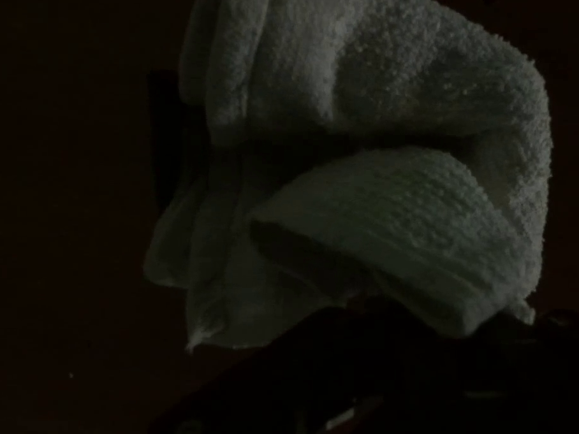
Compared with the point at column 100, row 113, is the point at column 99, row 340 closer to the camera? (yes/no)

No

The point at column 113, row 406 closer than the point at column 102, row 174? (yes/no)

No

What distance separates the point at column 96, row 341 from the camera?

14.9 in

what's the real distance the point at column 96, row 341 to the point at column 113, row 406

2.4 in

